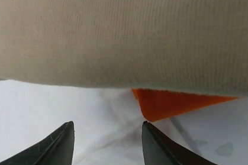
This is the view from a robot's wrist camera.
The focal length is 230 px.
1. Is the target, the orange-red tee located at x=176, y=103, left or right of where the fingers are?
Confirmed: right.
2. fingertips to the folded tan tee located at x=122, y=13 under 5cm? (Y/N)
N.
